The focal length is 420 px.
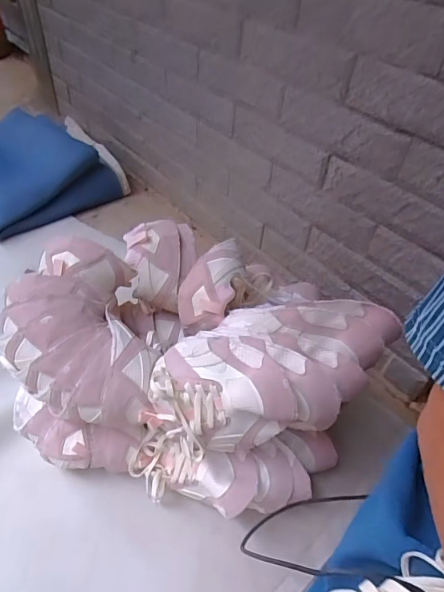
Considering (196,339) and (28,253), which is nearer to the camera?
(196,339)

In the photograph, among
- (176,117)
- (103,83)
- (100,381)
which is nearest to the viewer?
(100,381)

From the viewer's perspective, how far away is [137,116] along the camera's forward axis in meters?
1.267

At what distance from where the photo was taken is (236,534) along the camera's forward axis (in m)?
0.624

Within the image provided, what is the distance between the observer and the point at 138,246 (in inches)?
26.47

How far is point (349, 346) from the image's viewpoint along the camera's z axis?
555 mm

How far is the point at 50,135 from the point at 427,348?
1.510 m

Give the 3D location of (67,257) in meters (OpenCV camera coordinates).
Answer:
(-0.234, -0.053, 0.630)

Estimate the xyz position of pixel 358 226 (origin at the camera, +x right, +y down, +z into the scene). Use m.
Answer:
(0.221, -0.105, 0.768)

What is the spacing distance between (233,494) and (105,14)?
4.149 feet

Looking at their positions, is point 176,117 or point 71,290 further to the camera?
point 176,117

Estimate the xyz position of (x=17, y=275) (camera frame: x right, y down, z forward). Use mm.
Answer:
(-546, -49, 1093)

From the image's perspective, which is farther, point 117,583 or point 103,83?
point 103,83

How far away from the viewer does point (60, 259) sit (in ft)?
2.066

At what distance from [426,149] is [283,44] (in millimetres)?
305

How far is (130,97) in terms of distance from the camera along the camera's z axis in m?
1.259

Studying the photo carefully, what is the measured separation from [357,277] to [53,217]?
88.9cm

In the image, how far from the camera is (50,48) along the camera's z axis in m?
1.644

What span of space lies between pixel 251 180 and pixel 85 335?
1.719 feet

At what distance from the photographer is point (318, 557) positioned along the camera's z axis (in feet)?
1.961

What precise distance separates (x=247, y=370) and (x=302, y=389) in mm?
67

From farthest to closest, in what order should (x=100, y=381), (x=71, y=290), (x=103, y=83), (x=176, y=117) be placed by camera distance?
(x=103, y=83), (x=176, y=117), (x=71, y=290), (x=100, y=381)

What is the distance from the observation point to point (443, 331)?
22.4cm
